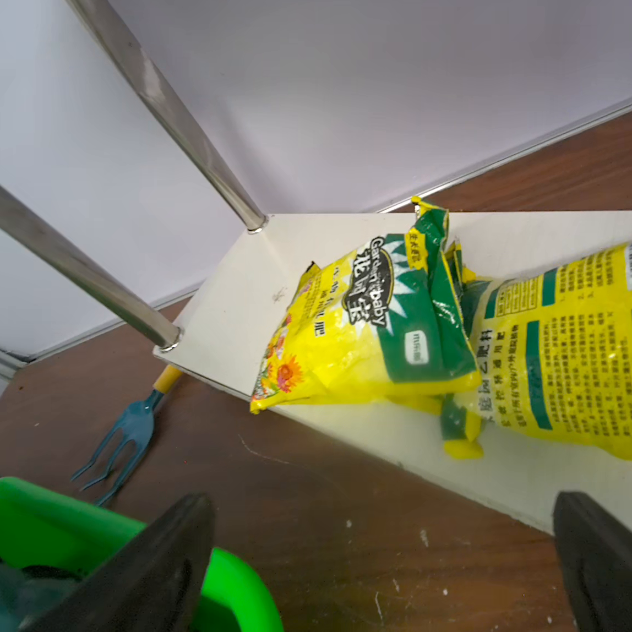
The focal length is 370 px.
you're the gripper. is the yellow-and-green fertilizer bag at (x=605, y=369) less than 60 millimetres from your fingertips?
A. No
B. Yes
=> A
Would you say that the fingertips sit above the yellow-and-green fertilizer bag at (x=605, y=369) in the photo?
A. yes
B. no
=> B
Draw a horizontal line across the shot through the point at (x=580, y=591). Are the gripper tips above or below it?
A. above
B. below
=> A
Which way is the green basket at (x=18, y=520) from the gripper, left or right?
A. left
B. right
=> A
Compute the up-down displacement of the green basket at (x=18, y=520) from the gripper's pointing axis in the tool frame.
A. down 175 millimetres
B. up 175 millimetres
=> A
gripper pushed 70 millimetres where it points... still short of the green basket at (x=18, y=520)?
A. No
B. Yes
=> B
